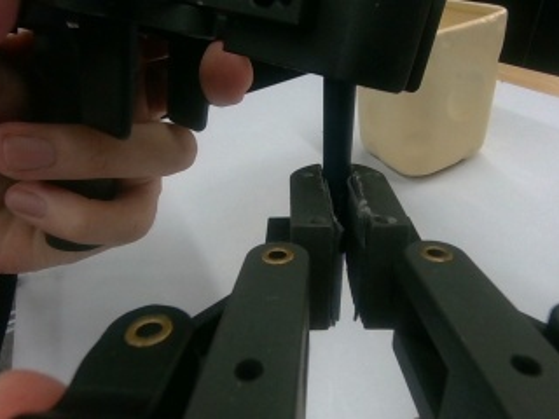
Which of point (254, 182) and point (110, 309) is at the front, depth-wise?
point (110, 309)
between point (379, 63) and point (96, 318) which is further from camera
point (96, 318)
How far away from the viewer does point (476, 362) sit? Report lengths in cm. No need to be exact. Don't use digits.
five centimetres
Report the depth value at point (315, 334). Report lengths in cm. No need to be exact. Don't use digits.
twenty centimetres
